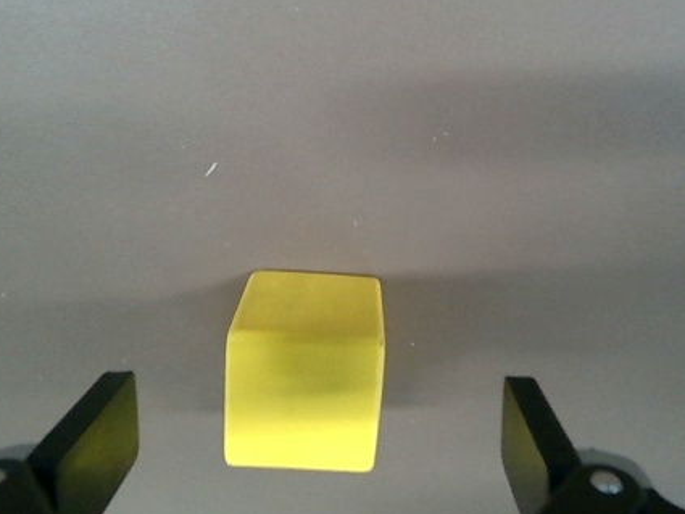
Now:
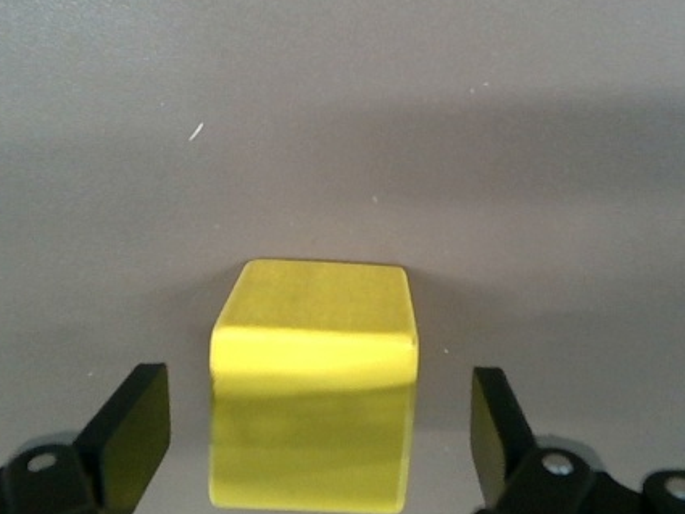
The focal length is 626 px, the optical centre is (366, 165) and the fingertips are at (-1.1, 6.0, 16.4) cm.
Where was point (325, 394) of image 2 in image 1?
[312, 381]
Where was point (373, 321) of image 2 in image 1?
[350, 325]
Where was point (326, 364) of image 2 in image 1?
[314, 359]
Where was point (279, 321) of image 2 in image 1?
[278, 325]
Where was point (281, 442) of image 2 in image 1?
[279, 416]
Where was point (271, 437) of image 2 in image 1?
[272, 413]
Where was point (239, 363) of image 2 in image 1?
[247, 357]
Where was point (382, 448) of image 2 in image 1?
[358, 422]
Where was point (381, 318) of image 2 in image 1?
[356, 322]
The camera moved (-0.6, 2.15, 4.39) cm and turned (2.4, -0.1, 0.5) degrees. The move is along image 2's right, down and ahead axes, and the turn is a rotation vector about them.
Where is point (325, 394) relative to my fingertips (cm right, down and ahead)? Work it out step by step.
In image 1: (312, 381)
Lens distortion: small
Corrected for the turn = (312, 381) rotated by (-2.4, 0.1, -0.5) degrees = (314, 411)
Shift in y = 411 - 394 = 17 px
Pixels from centre = 411 - 165 = 246 px
Depth = (focal length * move down - pixels from centre * move ahead) / shift = (626 * 2.15 - 246 * 4.39) / 17 = (1345.9 - 1079.94) / 17 = 265.96 / 17 = 15.6 cm
Right of the camera = (x - centre x) * depth / focal length = (325 - 366) * 15.6 / 626 = -1.0 cm
Down from the camera = (y - centre y) * depth / focal length = (394 - 165) * 15.6 / 626 = 5.7 cm
From the fingertips = (right, down, depth) - fingertips = (-1.0, 5.7, 15.6) - (-1.1, 6.0, 16.4) = (0.1, -0.3, -0.8) cm
Between the fingers? yes
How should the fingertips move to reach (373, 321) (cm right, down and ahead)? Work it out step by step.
In image 1: (350, 325)
Lens distortion: small
Corrected for the turn = (350, 325) rotated by (-2.4, 0.1, -0.5) degrees = (352, 353)
Shift in y = 353 - 321 = 32 px
Pixels from centre = 353 - 165 = 188 px
Depth = (focal length * move down - pixels from centre * move ahead) / shift = (626 * 2.15 - 188 * 4.39) / 32 = (1345.9 - 825.32) / 32 = 520.58 / 32 = 16.3 cm
Right of the camera = (x - centre x) * depth / focal length = (373 - 366) * 16.3 / 626 = 0.2 cm
Down from the camera = (y - centre y) * depth / focal length = (321 - 165) * 16.3 / 626 = 4.1 cm
From the fingertips = (right, down, depth) - fingertips = (0.2, 4.1, 16.3) - (-1.1, 6.0, 16.4) = (1.3, -1.9, -0.1) cm
Between the fingers? no
